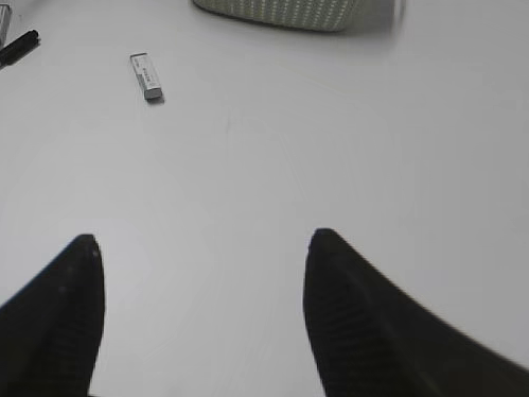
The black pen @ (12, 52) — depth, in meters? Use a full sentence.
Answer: Along the camera's viewing axis, the black pen is 0.473 metres out.
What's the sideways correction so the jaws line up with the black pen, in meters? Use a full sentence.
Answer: In the left-right direction, the black pen is displaced from the claw by 0.170 metres to the left.
